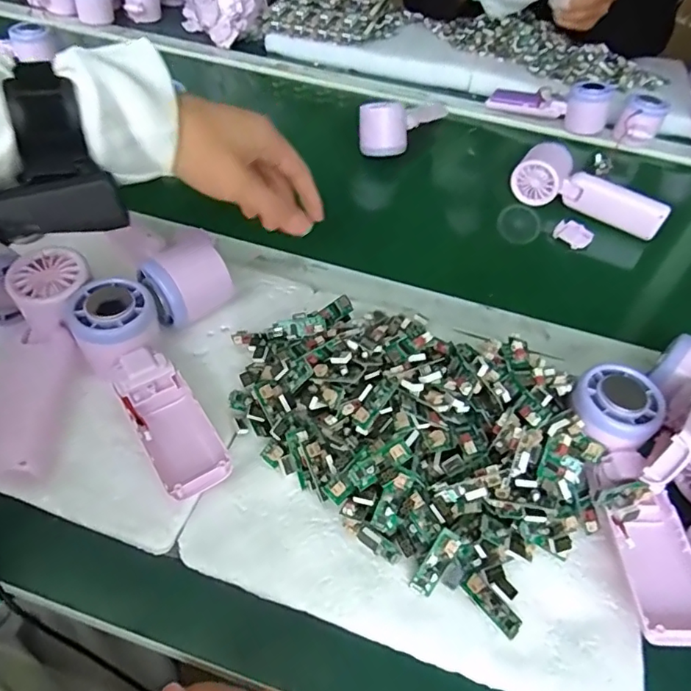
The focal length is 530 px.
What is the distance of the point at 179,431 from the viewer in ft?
1.121

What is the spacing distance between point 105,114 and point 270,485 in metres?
0.239

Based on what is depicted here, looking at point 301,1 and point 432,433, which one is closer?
point 432,433

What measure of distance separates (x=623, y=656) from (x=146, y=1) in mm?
1046

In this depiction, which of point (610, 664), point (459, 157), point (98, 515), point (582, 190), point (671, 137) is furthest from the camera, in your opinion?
point (459, 157)

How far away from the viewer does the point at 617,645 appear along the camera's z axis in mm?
296

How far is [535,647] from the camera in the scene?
0.955 feet

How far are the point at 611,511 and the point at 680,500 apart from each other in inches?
3.54

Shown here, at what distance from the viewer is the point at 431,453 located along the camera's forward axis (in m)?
0.338

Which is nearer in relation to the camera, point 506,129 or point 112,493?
point 112,493

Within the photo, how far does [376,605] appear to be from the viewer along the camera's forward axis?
0.990 feet

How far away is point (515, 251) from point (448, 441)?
579 millimetres

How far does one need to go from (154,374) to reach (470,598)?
24.2 centimetres

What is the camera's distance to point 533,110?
73.5 centimetres

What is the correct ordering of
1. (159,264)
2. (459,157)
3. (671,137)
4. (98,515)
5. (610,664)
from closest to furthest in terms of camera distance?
(610,664) → (98,515) → (159,264) → (671,137) → (459,157)

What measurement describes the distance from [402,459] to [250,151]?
0.225m

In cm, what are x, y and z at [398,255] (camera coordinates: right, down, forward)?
(8.3, -14.0, 82.3)

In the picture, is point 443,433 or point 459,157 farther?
point 459,157

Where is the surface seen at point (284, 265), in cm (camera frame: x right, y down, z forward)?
(-5.8, -7.7, 50.4)

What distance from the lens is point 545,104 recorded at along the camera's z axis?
73.0cm

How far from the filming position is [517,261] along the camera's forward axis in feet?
2.781

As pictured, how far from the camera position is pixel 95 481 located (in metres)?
0.334

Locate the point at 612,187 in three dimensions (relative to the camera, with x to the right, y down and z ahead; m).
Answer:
(0.290, -0.171, 0.574)
